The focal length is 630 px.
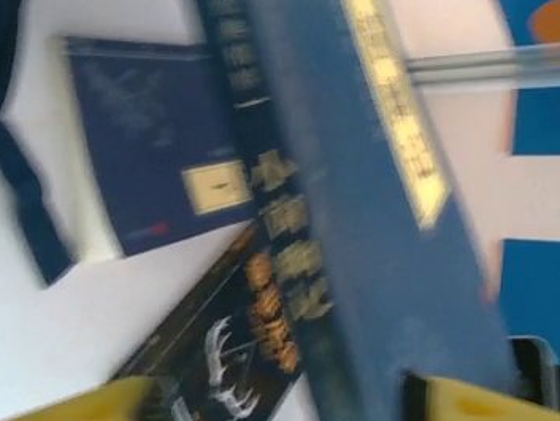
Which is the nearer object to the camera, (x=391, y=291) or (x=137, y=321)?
(x=391, y=291)

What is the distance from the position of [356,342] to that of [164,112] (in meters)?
0.309

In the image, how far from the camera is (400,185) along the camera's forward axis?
0.162m

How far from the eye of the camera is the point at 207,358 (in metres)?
0.456

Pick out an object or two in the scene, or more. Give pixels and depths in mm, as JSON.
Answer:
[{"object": "white antler design", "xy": [214, 363], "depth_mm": 464}, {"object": "flat dark-blue book", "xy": [162, 135], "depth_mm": 393}]

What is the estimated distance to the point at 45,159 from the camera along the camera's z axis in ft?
1.118

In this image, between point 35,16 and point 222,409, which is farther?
point 222,409

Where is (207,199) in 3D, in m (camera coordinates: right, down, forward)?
(-0.049, -0.008, 0.415)

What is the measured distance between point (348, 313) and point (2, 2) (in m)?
0.182

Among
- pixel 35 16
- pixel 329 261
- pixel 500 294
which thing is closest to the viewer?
pixel 329 261

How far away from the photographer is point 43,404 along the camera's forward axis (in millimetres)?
349

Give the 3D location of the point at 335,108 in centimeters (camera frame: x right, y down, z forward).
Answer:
(1.2, -2.2, 13.6)

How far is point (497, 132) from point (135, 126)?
1.937ft

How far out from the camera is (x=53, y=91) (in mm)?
344

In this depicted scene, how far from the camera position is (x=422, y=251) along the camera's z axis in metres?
0.168

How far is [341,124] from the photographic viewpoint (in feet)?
0.449

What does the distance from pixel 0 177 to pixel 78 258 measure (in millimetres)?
69

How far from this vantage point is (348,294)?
0.118m
